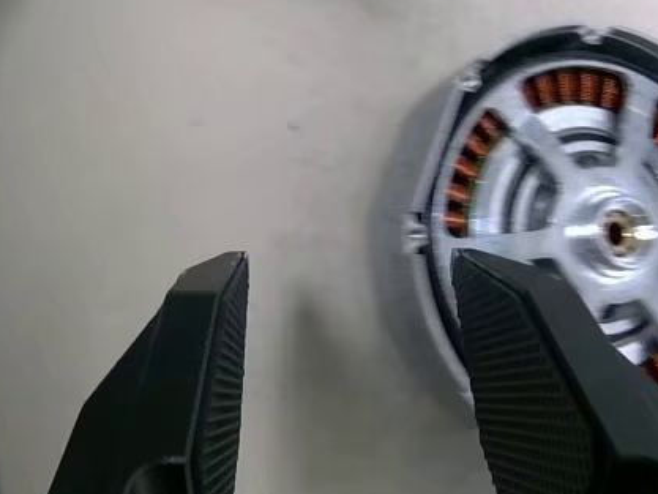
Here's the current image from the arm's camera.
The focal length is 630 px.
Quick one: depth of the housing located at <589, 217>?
~14.0 cm.
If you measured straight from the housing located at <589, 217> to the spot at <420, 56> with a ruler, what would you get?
~5.3 cm.
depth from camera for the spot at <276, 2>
~13.8 cm.
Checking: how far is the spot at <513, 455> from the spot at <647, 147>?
~9.7 cm.
